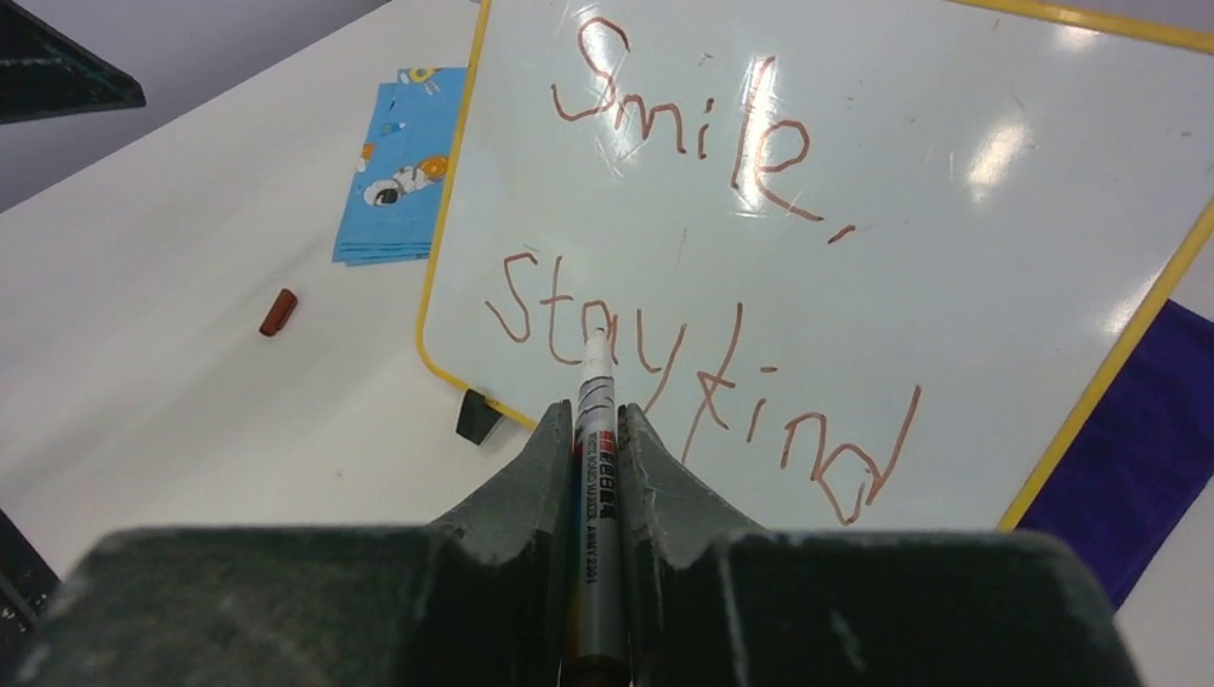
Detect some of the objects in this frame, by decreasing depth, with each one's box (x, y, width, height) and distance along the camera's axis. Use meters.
blue booklet: [334, 67, 133, 198]; 0.570 m
small black block: [457, 389, 45, 56]; 0.388 m
dark blue cloth: [1019, 302, 195, 305]; 0.367 m
whiteboard: [418, 0, 796, 528]; 0.280 m

